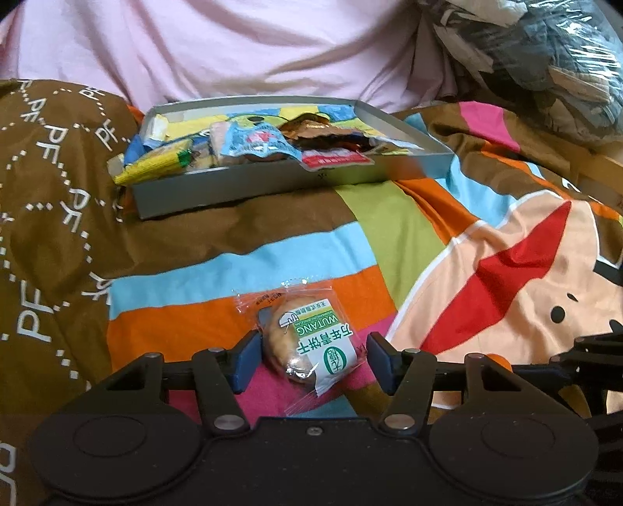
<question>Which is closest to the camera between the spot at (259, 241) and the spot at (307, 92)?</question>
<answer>spot at (259, 241)</answer>
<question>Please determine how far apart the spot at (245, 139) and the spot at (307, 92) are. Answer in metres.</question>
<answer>0.275</answer>
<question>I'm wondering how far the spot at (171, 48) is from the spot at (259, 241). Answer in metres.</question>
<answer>0.359</answer>
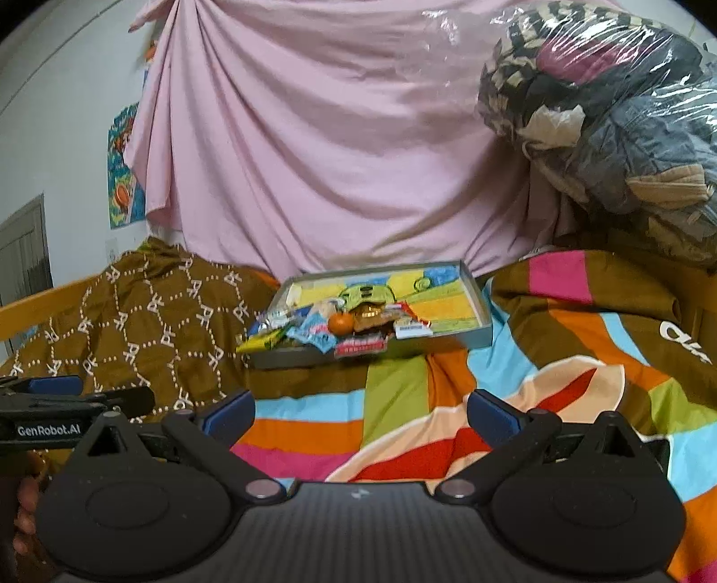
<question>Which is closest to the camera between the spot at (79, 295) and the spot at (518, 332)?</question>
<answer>spot at (518, 332)</answer>
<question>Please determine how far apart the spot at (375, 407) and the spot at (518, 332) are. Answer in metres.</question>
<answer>0.215</answer>
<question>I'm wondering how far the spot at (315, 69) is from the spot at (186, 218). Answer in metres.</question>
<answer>0.439</answer>
